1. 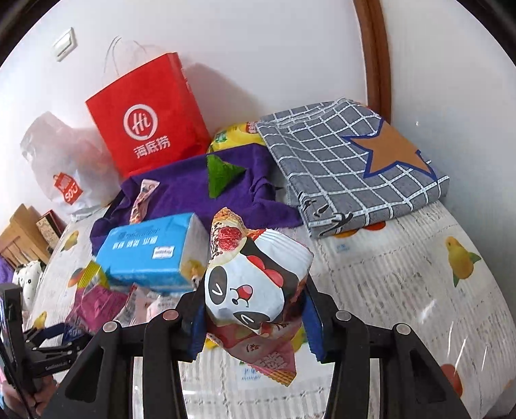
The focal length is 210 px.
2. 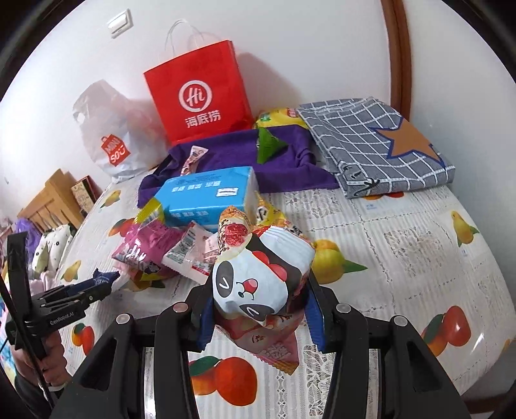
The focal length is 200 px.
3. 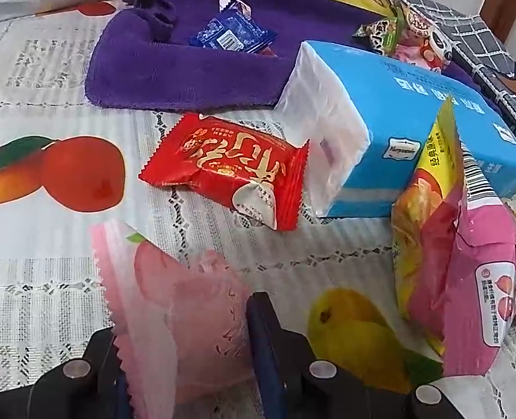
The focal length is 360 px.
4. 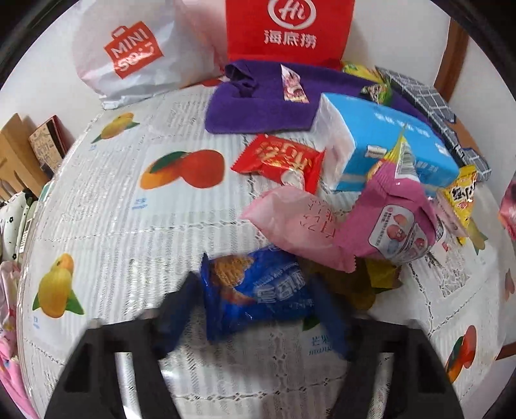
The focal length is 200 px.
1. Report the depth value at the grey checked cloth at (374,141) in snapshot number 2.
It's roughly 0.346 meters from the lens.
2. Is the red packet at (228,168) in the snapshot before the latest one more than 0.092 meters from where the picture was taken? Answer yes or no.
Yes
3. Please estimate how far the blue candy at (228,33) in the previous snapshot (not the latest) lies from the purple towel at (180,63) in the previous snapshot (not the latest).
About 0.070 meters apart.
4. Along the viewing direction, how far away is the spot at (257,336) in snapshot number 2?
It's about 0.091 meters away.
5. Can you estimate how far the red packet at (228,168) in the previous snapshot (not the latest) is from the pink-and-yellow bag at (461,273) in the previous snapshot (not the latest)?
Looks like 0.101 meters.
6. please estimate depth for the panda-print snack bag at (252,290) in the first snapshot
Close to 0.081 meters.
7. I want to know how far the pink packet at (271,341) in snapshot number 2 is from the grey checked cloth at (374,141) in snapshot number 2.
It's about 0.412 meters.
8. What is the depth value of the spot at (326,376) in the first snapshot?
Somewhere near 0.129 meters.
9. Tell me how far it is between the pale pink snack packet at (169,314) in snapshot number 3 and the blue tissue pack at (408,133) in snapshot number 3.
Best guess: 0.122 meters.
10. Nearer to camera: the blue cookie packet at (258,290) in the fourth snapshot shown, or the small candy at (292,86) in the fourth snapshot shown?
The blue cookie packet is nearer the lens.
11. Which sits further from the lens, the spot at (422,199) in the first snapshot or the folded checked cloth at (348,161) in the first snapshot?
The folded checked cloth at (348,161) in the first snapshot is deeper.
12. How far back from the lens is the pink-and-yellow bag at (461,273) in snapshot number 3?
0.103 meters from the camera.
